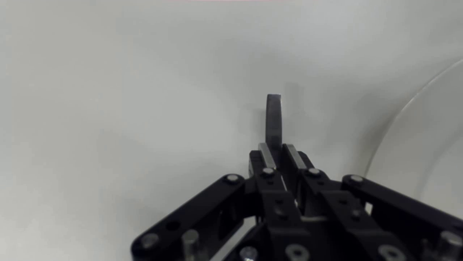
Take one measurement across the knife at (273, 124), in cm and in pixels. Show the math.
Real span ~ 4.2 cm
Opposite edges: (273, 94), (273, 153)
Span in the image = 153 - 94 = 59 px
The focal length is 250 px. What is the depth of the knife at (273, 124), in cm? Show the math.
Depth = focal length * real span / span in the image = 250 * 4.2 / 59 = 17.8 cm
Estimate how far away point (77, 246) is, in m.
0.20
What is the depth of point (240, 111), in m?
0.19
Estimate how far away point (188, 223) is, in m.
0.09
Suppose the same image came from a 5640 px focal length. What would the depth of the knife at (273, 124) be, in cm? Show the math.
Depth = focal length * real span / span in the image = 5640 * 4.2 / 59 = 401.5 cm
